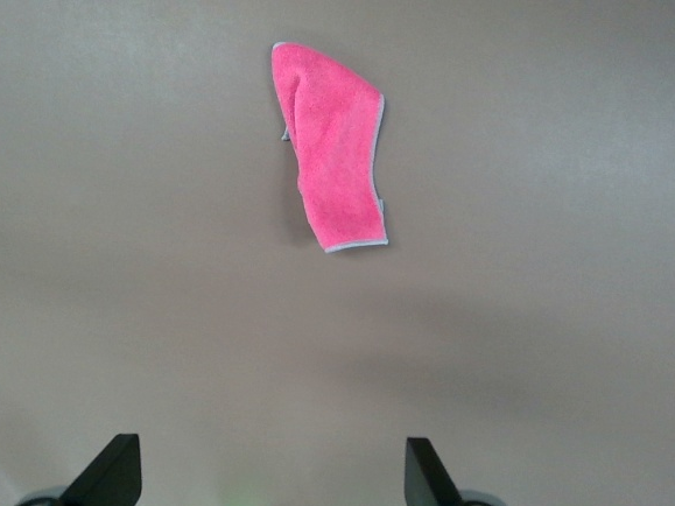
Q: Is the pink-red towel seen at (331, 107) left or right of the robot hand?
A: Right.
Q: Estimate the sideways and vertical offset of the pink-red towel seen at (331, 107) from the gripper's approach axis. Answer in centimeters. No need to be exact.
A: Right 4 cm, up 21 cm.
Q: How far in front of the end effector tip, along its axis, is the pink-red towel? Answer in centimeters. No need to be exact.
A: Around 35 cm.
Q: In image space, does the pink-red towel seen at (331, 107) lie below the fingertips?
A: No.
